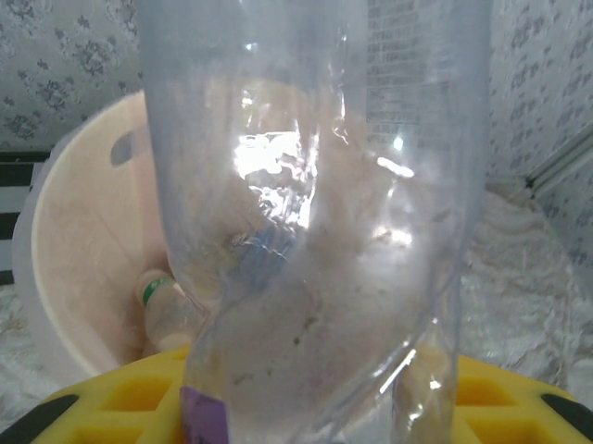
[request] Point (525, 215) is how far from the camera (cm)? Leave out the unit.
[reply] 75.0
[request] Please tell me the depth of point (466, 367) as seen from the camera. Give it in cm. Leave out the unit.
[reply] 7.2
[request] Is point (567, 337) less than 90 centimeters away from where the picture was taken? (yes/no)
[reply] yes
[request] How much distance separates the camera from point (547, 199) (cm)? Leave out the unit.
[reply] 84.0
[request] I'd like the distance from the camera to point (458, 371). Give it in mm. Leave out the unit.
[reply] 70
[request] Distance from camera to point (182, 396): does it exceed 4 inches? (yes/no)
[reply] no
